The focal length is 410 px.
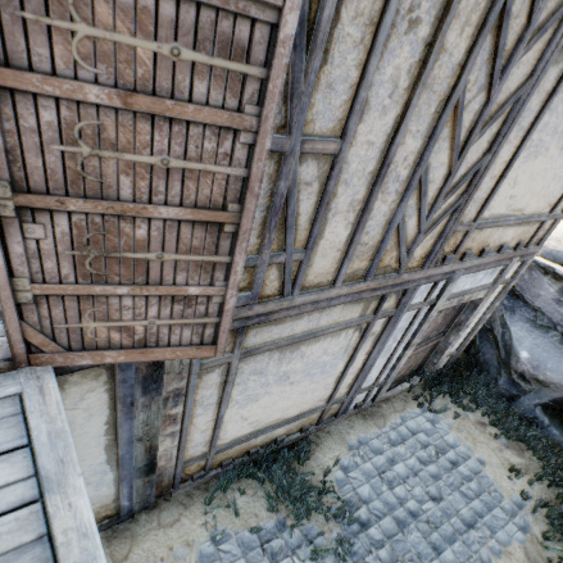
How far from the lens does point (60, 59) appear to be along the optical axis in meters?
1.63

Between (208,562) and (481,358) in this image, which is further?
(481,358)

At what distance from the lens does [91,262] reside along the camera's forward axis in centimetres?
219

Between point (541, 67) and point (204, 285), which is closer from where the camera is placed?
point (204, 285)

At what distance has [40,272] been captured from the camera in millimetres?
2162

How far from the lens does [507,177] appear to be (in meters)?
4.20

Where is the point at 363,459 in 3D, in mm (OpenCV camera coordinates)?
(1251, 2704, 5924)

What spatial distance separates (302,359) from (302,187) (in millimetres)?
2220

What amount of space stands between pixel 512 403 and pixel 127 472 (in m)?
6.80

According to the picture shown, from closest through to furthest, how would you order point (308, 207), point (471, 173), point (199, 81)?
point (199, 81)
point (308, 207)
point (471, 173)

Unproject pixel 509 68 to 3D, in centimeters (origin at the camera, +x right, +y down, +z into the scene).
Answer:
(175, -161, 310)

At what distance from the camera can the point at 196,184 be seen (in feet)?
6.75

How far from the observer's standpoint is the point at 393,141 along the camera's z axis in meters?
3.01

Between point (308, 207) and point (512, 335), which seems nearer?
point (308, 207)

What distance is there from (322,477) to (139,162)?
5063 mm

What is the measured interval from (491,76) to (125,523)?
5.70 metres

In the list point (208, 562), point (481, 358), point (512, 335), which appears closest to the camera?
point (208, 562)

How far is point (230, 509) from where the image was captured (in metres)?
5.00

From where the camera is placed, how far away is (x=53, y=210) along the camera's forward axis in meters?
1.98

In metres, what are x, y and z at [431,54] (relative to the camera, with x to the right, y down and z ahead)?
(0.97, -1.44, 2.66)

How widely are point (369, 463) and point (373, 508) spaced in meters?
0.66

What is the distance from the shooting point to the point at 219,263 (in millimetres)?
2399

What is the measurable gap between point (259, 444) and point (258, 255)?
3.37m
